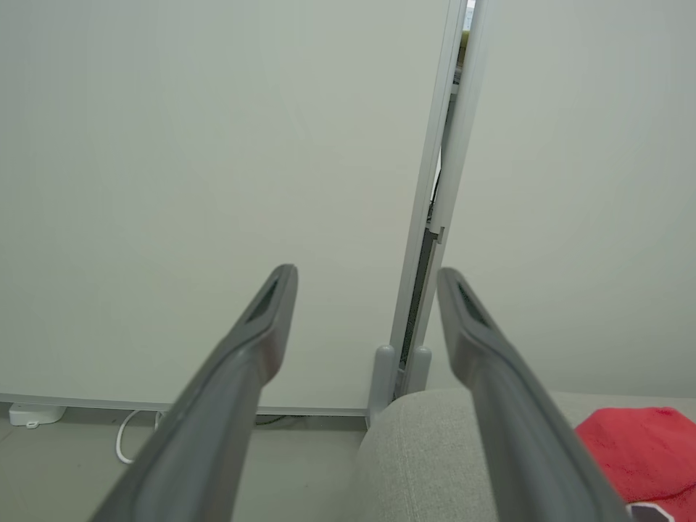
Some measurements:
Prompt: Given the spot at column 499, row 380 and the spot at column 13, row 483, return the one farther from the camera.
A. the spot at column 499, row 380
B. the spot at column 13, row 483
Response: B

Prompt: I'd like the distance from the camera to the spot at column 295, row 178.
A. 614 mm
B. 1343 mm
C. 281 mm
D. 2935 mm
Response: A

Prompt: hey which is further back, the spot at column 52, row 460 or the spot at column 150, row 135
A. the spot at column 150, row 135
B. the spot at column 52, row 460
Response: B

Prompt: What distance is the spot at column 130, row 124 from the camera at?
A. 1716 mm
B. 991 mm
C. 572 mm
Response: C

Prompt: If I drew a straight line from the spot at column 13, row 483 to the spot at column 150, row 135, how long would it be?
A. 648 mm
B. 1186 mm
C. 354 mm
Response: A

